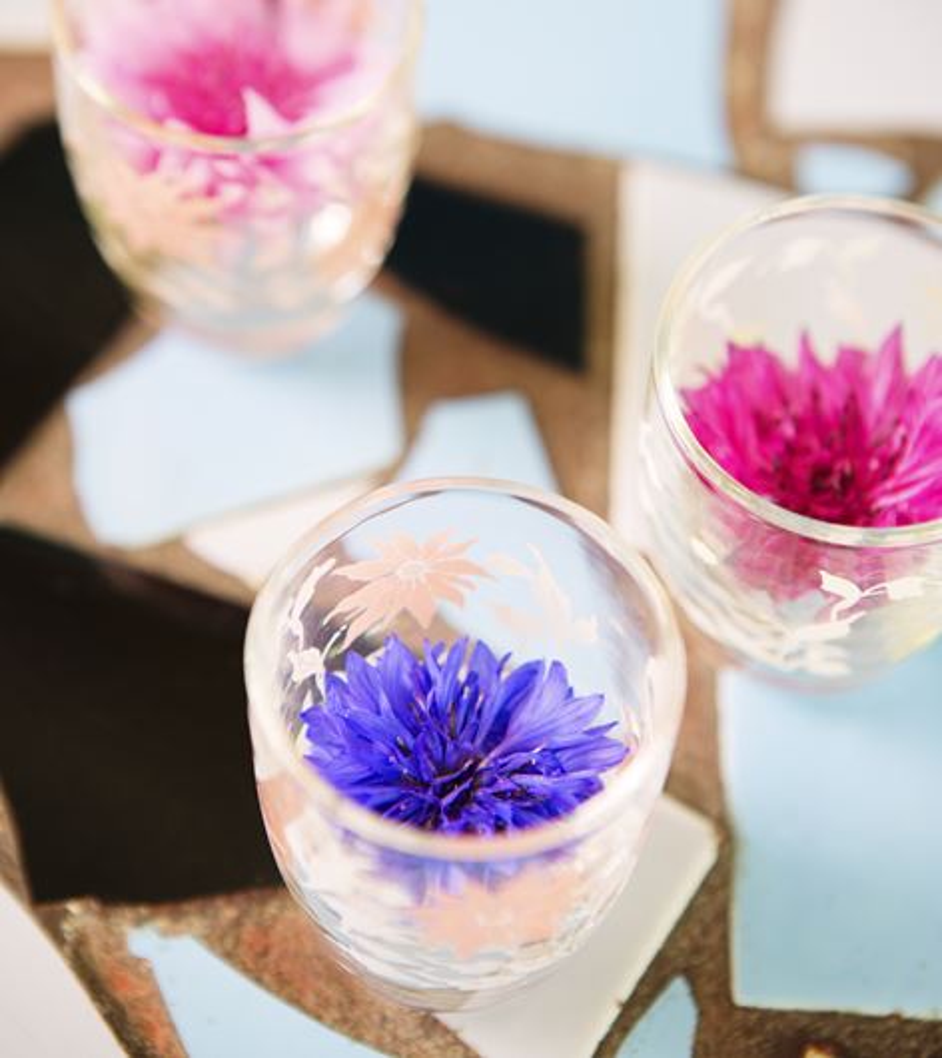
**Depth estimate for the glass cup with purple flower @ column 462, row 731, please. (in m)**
Estimated at 0.333 metres.

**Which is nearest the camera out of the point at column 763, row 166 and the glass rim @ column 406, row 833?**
I'd say the glass rim @ column 406, row 833.

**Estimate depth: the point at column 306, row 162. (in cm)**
Estimated at 36.0 centimetres.

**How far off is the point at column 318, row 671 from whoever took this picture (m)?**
0.338 metres from the camera.

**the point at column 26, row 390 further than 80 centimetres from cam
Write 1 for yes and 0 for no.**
0

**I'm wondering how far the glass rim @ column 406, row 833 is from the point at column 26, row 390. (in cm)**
12.6 centimetres

